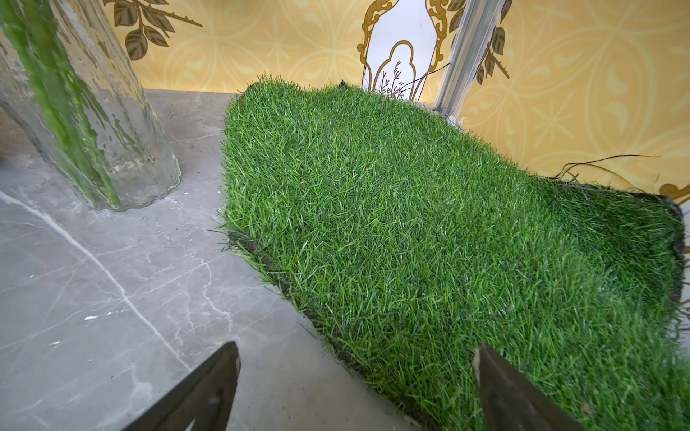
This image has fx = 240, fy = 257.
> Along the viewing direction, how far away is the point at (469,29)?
About 40.9 centimeters
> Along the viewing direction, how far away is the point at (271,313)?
About 17.2 centimeters
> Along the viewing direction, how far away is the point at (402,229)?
About 21.1 centimeters
